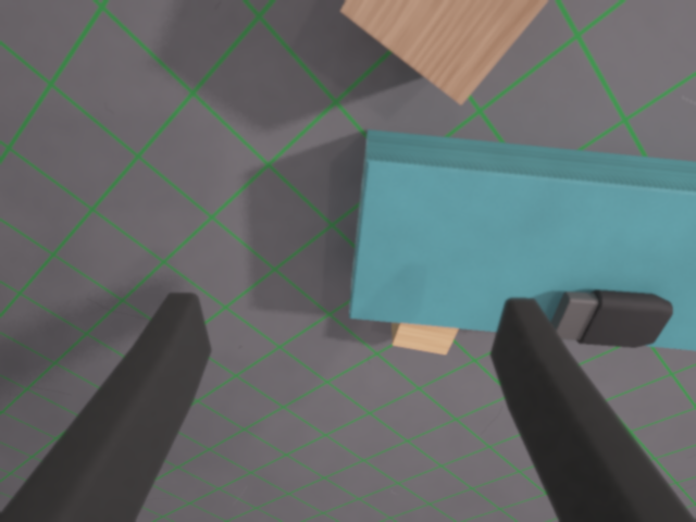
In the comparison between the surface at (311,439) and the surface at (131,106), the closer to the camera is the surface at (131,106).
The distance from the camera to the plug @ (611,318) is 0.163 metres.
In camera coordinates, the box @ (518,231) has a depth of 0.154 metres.
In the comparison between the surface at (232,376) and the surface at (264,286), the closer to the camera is the surface at (264,286).
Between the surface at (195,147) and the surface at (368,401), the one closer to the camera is the surface at (195,147).
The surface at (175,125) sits 0.169 metres from the camera.
